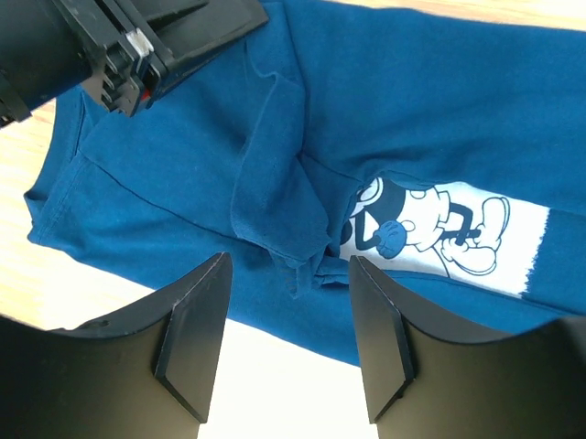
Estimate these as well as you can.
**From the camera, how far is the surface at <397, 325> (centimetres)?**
7.9cm

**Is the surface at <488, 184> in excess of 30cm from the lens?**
no

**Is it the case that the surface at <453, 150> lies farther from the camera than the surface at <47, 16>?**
yes

